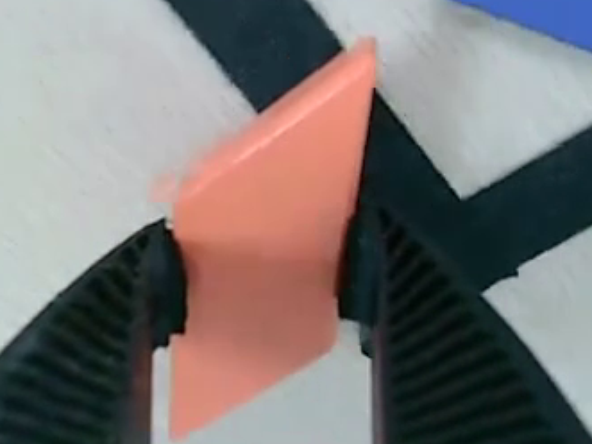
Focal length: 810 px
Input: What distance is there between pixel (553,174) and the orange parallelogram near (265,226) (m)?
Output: ~0.052 m
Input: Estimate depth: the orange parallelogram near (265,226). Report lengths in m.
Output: ~0.126 m
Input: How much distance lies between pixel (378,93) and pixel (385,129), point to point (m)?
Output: ~0.007 m
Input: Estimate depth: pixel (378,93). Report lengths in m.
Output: ~0.132 m
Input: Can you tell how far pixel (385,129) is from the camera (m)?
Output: ~0.136 m
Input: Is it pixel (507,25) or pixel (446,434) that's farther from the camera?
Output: pixel (507,25)
